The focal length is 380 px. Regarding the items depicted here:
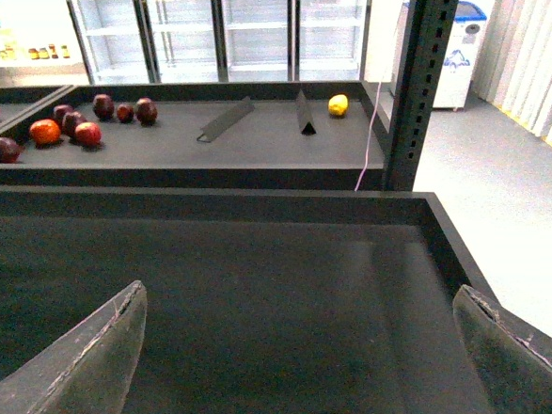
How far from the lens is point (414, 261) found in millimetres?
717

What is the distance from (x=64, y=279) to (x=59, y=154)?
0.610 metres

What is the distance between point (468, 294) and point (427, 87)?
0.670 meters

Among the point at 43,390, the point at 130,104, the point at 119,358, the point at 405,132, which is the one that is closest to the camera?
the point at 43,390

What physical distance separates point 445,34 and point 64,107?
122.3cm

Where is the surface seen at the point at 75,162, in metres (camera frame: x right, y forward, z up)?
(-0.590, 1.089, 0.132)

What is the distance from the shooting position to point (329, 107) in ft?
4.525

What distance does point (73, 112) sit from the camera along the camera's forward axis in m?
1.250

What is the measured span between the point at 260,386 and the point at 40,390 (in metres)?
0.495

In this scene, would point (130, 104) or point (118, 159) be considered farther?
point (130, 104)

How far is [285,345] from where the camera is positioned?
0.562 meters

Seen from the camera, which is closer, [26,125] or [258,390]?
[258,390]

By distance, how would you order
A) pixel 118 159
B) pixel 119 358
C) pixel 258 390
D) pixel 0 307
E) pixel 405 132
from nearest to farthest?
pixel 119 358
pixel 258 390
pixel 0 307
pixel 405 132
pixel 118 159

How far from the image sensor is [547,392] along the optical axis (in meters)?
0.071

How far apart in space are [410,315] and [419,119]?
363mm

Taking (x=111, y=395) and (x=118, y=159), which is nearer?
(x=111, y=395)

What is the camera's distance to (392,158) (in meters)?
0.794

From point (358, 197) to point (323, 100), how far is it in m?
0.846

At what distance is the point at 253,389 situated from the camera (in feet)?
1.654

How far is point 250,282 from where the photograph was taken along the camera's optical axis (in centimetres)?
67.4

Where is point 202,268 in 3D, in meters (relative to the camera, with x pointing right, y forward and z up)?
(-0.139, 0.705, -0.117)

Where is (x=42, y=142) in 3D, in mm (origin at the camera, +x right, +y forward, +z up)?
(-761, 1203, 210)

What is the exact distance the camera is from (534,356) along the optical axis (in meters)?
0.073
